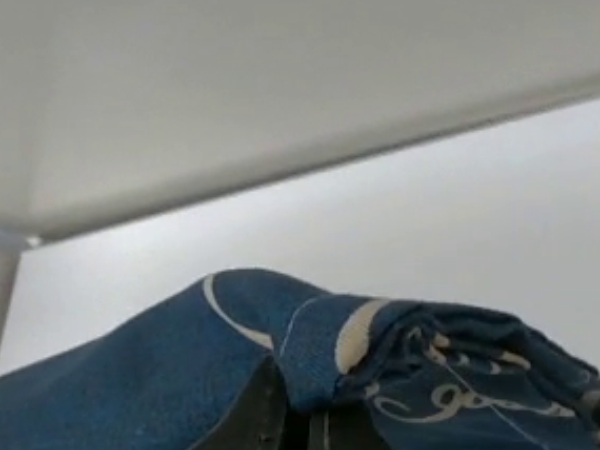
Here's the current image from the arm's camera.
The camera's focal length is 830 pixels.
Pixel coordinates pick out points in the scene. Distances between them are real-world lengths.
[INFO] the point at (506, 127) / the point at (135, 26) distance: 11.6 in
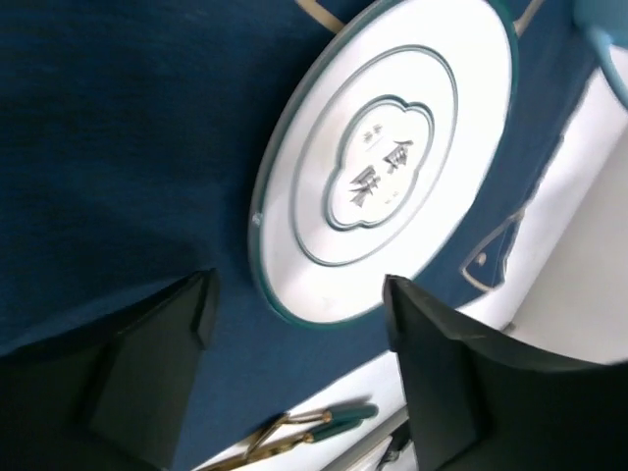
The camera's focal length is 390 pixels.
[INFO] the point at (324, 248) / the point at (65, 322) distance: 4.6 in
